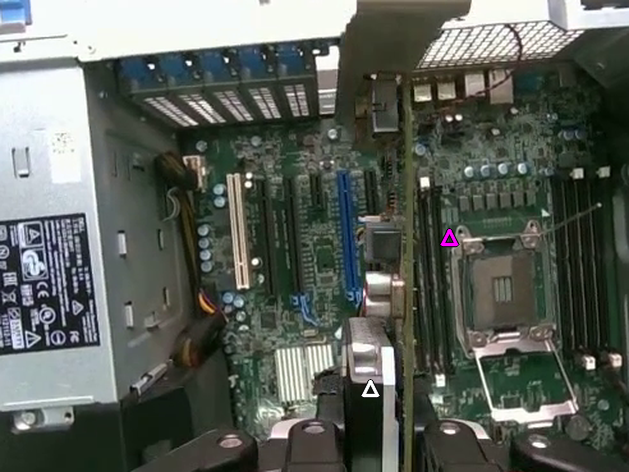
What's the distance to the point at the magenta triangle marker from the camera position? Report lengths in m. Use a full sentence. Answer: The range from the camera to the point at the magenta triangle marker is 0.38 metres.
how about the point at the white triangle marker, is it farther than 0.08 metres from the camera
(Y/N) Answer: Y
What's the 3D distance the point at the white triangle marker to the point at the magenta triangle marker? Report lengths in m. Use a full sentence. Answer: Going straight from the point at the white triangle marker to the point at the magenta triangle marker covers 0.28 metres.
